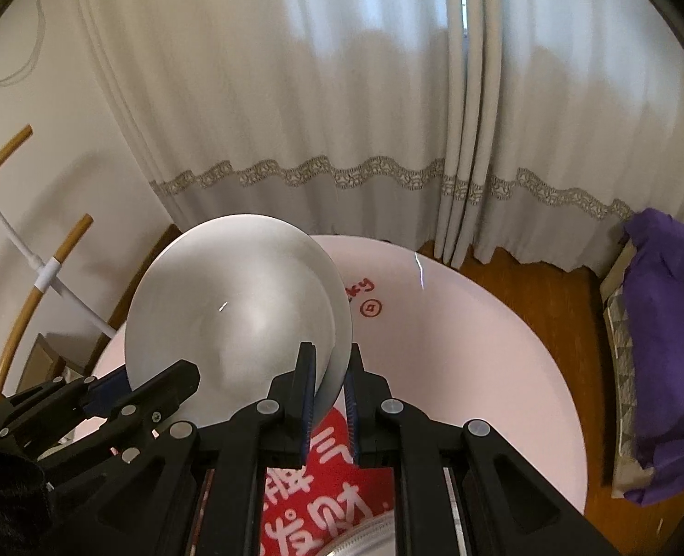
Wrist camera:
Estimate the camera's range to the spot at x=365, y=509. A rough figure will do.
Around 171 millimetres
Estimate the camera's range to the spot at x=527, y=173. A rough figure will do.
Around 765 millimetres
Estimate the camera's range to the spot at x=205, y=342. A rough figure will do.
Around 154 millimetres
